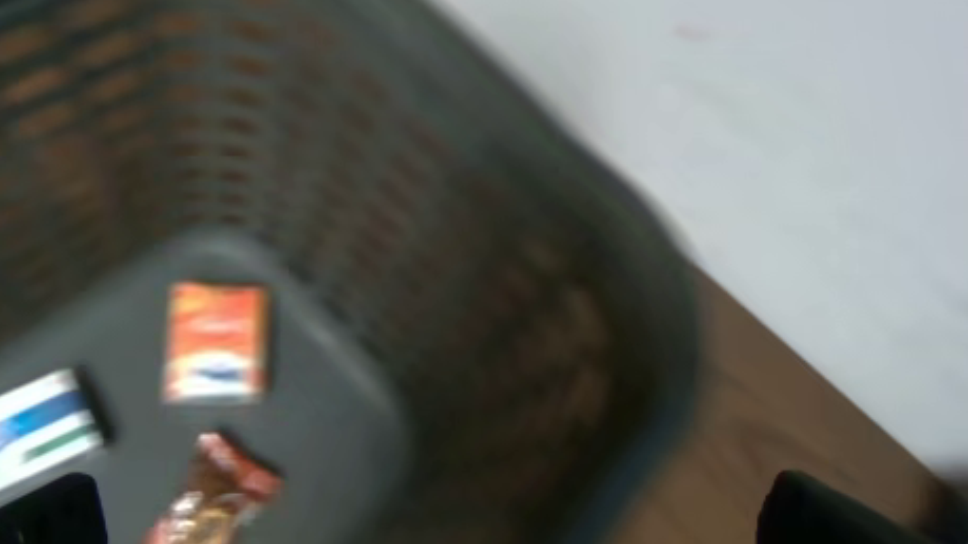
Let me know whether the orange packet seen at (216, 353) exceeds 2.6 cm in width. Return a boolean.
true

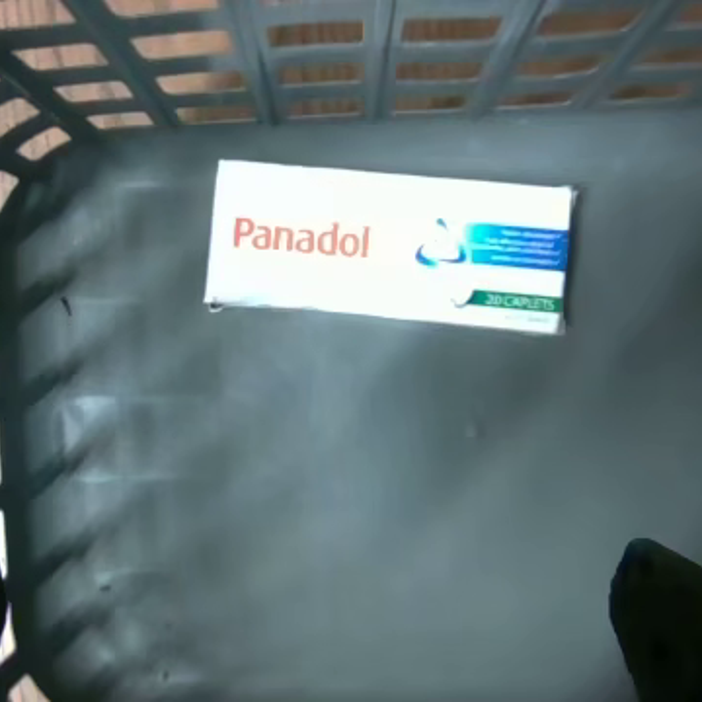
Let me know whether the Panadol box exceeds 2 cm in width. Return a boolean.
true

